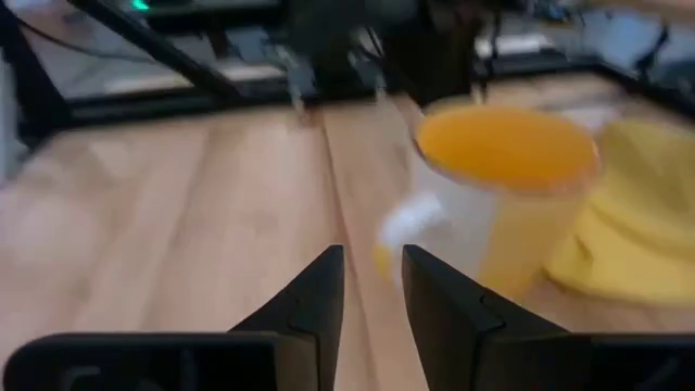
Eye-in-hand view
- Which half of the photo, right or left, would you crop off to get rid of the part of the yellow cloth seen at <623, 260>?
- right
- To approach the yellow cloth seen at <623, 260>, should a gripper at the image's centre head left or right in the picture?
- right
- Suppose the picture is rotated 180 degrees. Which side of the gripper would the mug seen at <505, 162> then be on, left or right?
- left
